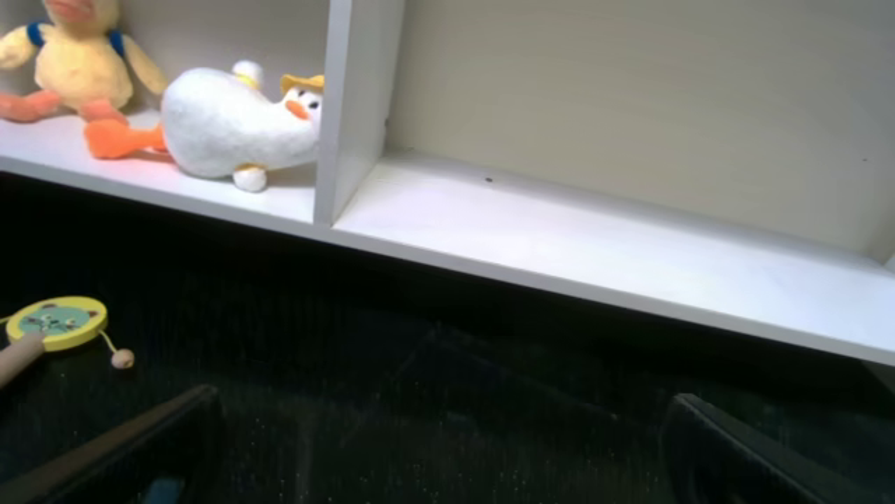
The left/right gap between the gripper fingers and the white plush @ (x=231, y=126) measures 15 cm to the left.
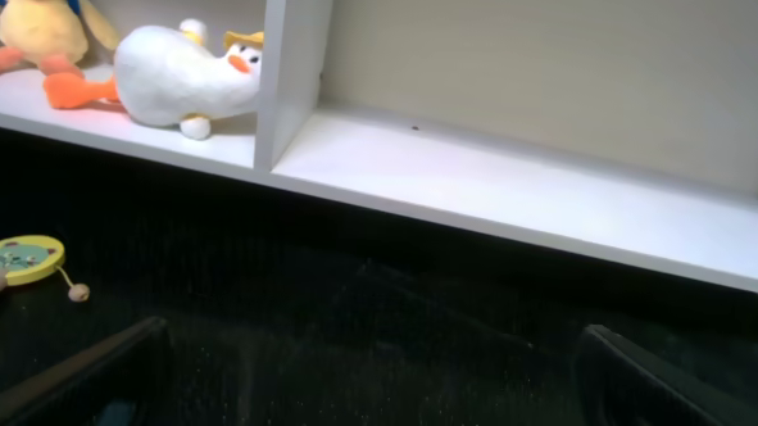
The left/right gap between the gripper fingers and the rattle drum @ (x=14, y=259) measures 25 cm to the left.
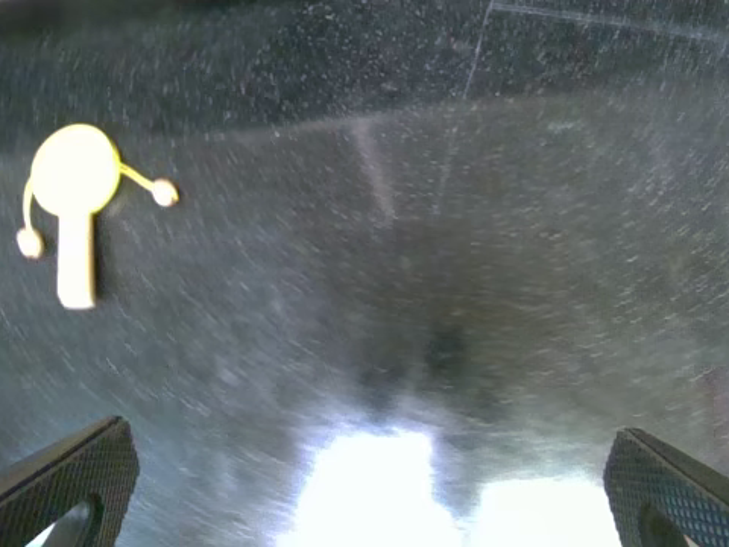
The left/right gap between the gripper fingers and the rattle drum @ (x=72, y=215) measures 17 cm to the left.
